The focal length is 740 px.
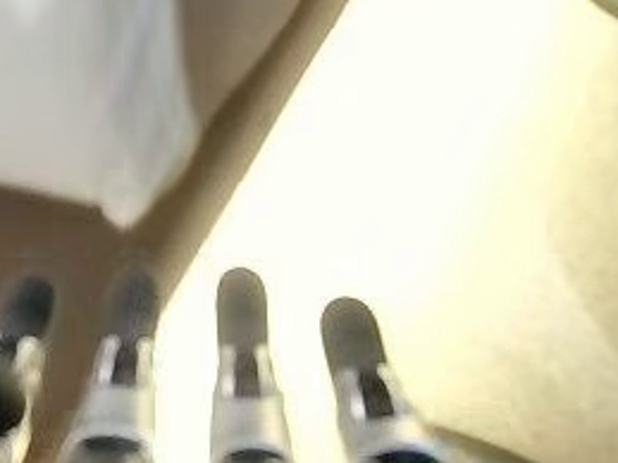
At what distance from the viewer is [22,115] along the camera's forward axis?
0.276m

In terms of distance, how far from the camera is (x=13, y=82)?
0.267m

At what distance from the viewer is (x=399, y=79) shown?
551 mm

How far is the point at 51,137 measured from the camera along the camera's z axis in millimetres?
287

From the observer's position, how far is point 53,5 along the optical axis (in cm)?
26.6

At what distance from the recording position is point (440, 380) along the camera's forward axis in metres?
0.508
